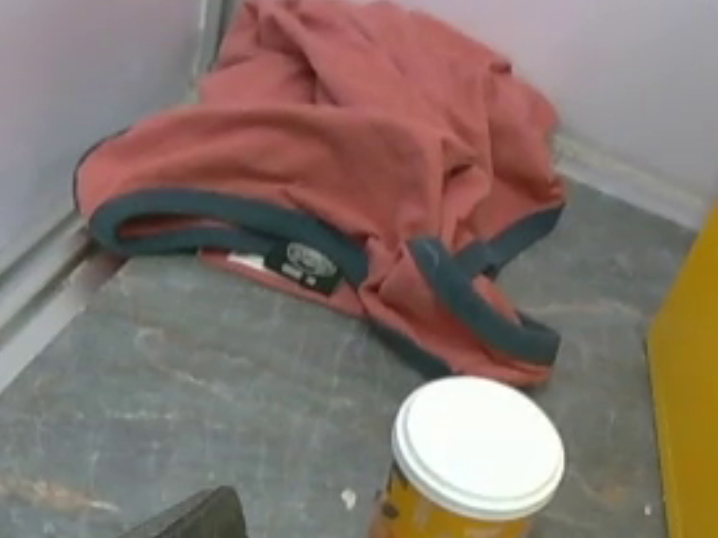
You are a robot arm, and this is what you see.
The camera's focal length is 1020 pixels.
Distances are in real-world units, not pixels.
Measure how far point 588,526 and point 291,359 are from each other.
6.4in.
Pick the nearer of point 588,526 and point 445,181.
Point 588,526.
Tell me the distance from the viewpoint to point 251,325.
20.2in.
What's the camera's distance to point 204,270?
21.2in.
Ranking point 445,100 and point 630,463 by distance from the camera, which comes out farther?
Point 445,100.
